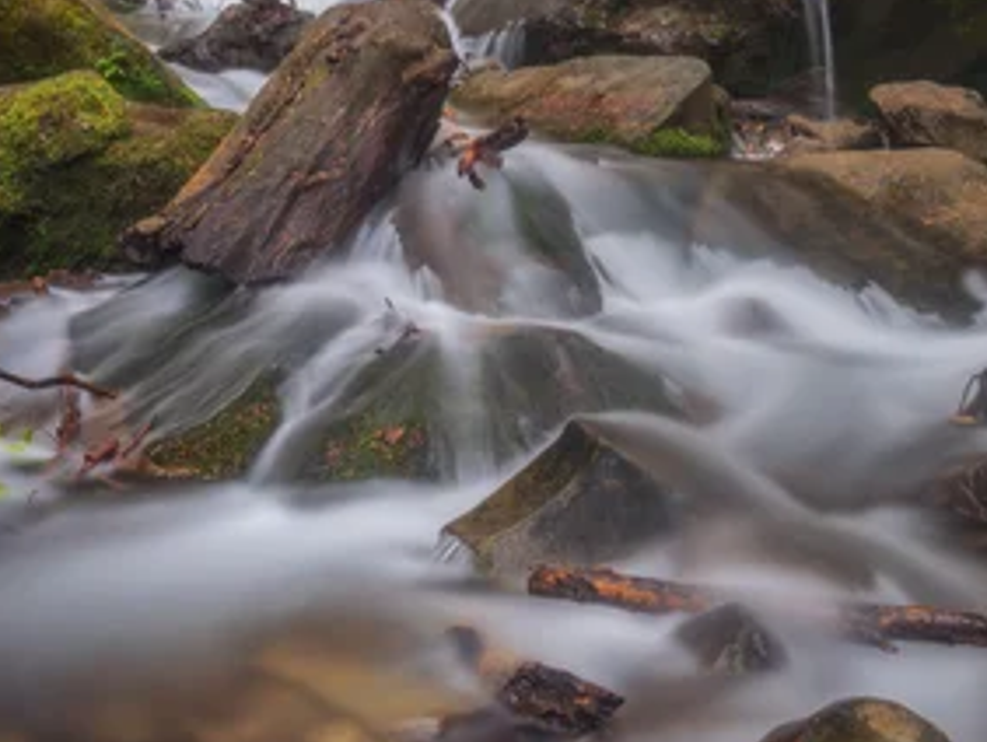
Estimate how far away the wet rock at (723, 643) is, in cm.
313.7
